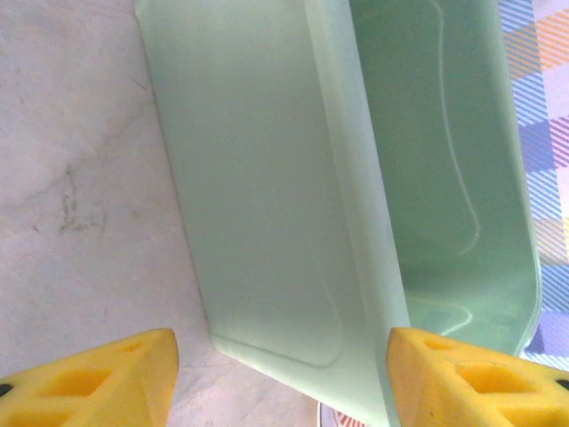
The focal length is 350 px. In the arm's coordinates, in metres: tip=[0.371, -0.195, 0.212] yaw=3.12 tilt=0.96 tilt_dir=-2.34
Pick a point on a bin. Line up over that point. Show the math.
Bin: at (267, 196)
Spot straight below the gripper: (77, 309)
Gap right in the picture ≈ 0.058 m
Gap up in the picture ≈ 0.064 m
Picture right, in the arm's axes = (cos(yaw), sin(yaw)) = (cos(3.12), sin(3.12)) = (-1.000, 0.022)
Picture up, in the arm's axes = (-sin(yaw), cos(yaw)) = (-0.022, -1.000)
Move = gap right × picture right + gap up × picture up = 0.058 × (-1.000, 0.022) + 0.064 × (-0.022, -1.000) = (-0.059, -0.063) m
Target = tip + move = (0.371, -0.195) + (-0.059, -0.063) = (0.312, -0.258) m
Distance to move = √((-0.059)² + (-0.063)²) = 0.086 m
Lined up already (within 0.02 m)? 0.086 ≥ 0.02, so no
